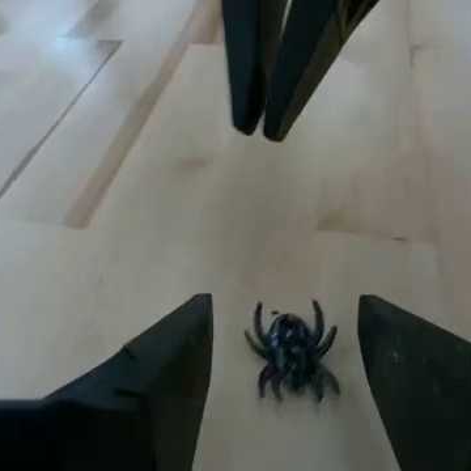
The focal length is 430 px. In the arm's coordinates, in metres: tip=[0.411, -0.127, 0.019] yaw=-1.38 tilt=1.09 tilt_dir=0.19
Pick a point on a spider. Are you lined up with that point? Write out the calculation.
Spider: at (287, 347)
Spot straight below the gripper: (282, 352)
Gap right in the image ~ 0.001 m
Gap up in the image ~ 0.001 m
Image right, in the arm's axes = (cos(yaw), sin(yaw)) = (cos(-1.38), sin(-1.38)) = (0.190, -0.982)
Image up, in the arm's axes = (-sin(yaw), cos(yaw)) = (0.982, 0.190)
Move = gap right * image right + gap up * image up = 0.001 * (0.190, -0.982) + 0.001 * (0.982, 0.190) = (0.001, -0.001) m
Target = tip + move = (0.411, -0.127) + (0.001, -0.001) = (0.412, -0.128) m
Distance to move = sqrt(0.001**2 + (-0.001)**2) = 0.001 m
Lined up (within 0.02 m)? 0.001 < 0.02, so yes
